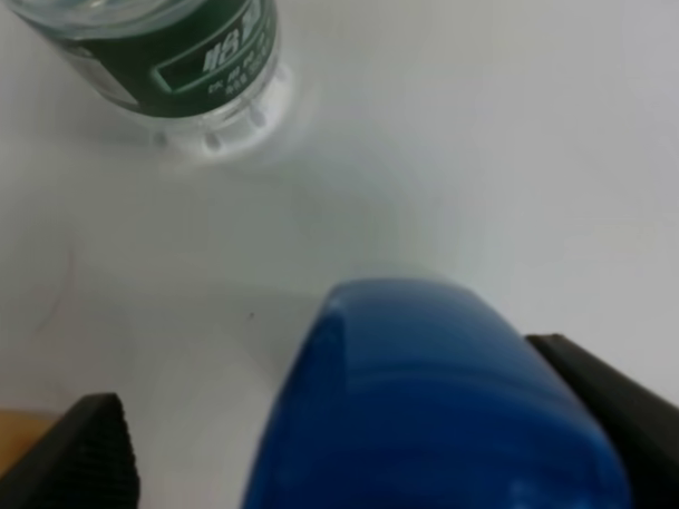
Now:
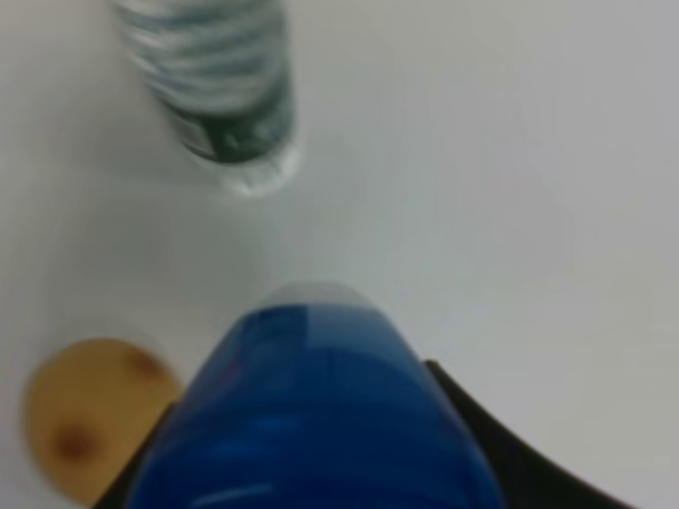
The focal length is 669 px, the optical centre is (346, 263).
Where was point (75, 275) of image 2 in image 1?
out of view
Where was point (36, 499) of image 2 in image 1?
out of view
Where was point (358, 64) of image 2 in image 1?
out of view
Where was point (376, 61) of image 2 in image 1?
out of view
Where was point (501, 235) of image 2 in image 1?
[583, 224]
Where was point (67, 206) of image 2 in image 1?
out of view
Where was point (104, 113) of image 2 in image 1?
out of view
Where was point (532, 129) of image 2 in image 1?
[622, 55]
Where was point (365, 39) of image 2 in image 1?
out of view
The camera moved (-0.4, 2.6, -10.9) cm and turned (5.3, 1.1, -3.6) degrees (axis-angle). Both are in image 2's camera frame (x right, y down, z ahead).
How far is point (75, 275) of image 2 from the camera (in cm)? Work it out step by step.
Match in image 1: out of view, so can't triangulate
Estimated depth ≈ 31.2 cm
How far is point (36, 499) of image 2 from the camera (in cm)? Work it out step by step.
Match in image 1: out of view, so can't triangulate
Estimated depth ≈ 28.9 cm
